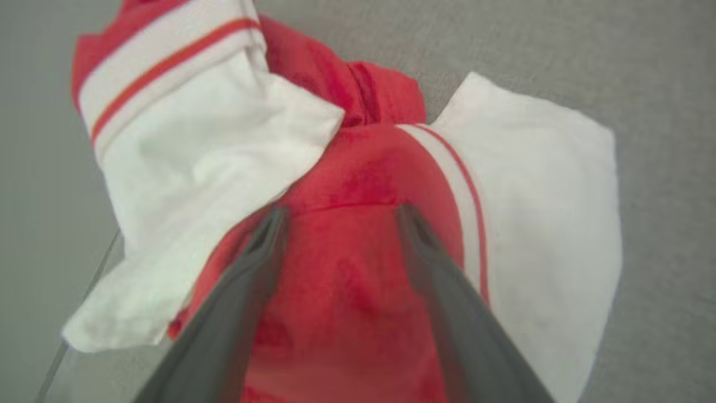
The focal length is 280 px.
Input: What distance is the spot at (552,64) from the camera at? Round it. Reply in plain English.
Output: It's 16 centimeters away.
Input: How long would a straight line from the spot at (377,102) to the spot at (638,384) be? Round it. Reply in plain English.
Output: Roughly 19 centimeters.
Input: Please tell me the depth of the spot at (613,324) as seen from the camera. Round it. Reply in plain English.
Output: That's 12 centimeters.
Input: Which object has the greater depth, the spot at (396,22) or the spot at (377,102)? Reply in plain English.
Output: The spot at (396,22), it's more distant.
Input: Compare the depth of the spot at (602,344) and the spot at (551,60); which is closer to the camera? Reply in plain English.
Output: Should be the spot at (602,344).
Input: Could you estimate how far the spot at (638,384) is from the camera? Round it. Reply in plain English.
Output: That's 12 centimeters.
Input: Calculate the distance from the spot at (551,60) to the spot at (602,344). Round it. Reply in plain English.
Output: Around 16 centimeters, point to point.
Input: What's the as-the-crow-flies distance from the spot at (396,22) to the spot at (552,64)? Round it. Reply in plain English.
Output: They're about 10 centimeters apart.
